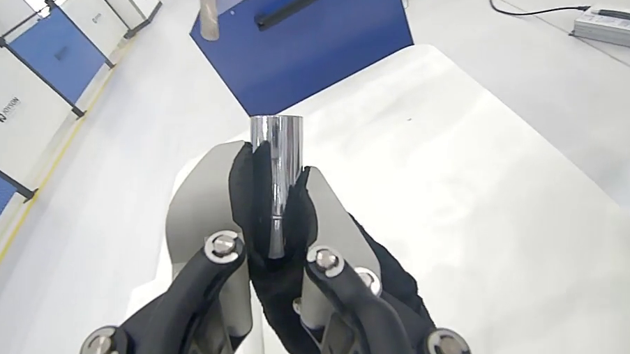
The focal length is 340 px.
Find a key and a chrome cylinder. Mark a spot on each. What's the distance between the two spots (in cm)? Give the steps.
Key: at (209, 12), depth: about 15.5 cm
Chrome cylinder: at (279, 172), depth: about 11.4 cm
Gap across the image: about 8.2 cm
Depth gap = 15.5 - 11.4 = 4.1 cm
Total distance = sqrt(gap across the image^2 + depth gap^2) = sqrt(8.2^2 + 4.1^2) = 9.2 cm
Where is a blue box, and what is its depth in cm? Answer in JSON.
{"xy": [311, 12], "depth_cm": 64.7}
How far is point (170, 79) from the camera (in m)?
3.19
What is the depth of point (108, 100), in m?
3.84
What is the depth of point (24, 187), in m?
2.98
